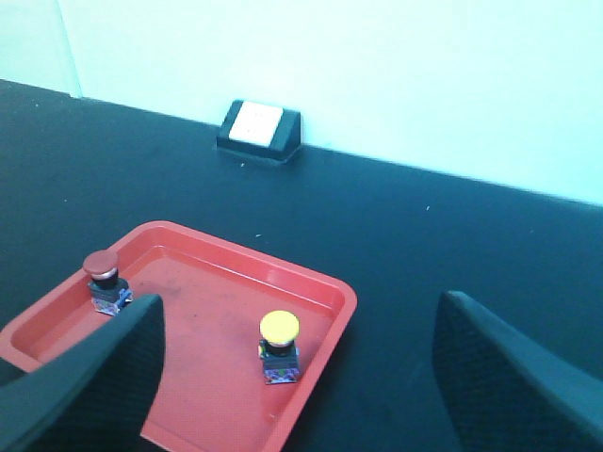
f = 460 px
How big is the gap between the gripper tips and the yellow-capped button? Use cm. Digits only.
34.6
